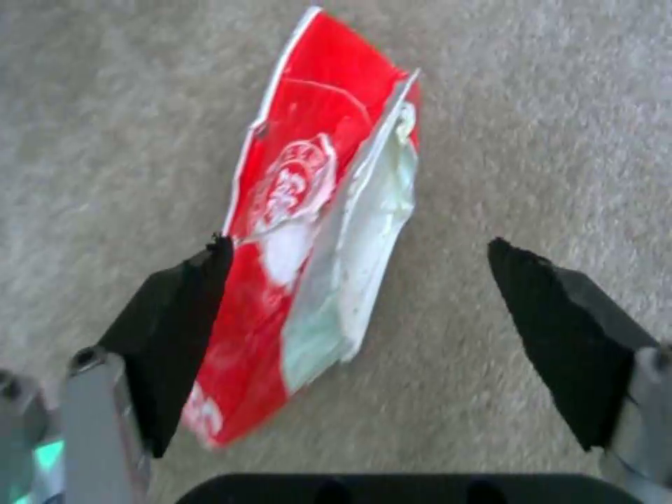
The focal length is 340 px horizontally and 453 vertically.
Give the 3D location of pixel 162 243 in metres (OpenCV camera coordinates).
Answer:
(-0.089, -0.004, 0.174)

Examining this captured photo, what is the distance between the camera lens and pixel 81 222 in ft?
0.565

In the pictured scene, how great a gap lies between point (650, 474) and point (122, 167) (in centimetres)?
21.8

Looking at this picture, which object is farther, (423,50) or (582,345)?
(423,50)

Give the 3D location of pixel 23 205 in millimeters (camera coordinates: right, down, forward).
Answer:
(-159, -18, 171)

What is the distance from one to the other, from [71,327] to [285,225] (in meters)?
0.122

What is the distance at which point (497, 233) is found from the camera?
18.5cm

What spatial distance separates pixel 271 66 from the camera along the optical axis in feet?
0.619

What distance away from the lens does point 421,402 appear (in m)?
0.172

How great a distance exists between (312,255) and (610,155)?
0.184 m

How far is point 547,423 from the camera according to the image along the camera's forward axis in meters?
0.175

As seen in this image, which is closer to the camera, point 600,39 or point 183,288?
point 183,288

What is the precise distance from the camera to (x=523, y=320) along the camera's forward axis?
0.359ft

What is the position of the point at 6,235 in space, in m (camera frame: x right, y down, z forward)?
(-0.165, -0.007, 0.169)

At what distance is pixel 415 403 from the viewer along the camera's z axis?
0.172 meters

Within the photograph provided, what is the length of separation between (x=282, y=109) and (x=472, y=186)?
4.23 inches

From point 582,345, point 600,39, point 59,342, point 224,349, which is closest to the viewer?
point 582,345

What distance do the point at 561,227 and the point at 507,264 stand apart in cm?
9.7

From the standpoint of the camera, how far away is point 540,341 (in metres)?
0.102

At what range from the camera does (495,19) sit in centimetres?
20.1

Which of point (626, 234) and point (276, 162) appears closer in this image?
point (276, 162)

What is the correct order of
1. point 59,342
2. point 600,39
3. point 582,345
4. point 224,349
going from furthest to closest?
point 600,39, point 59,342, point 224,349, point 582,345

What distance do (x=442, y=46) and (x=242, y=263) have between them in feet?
0.492
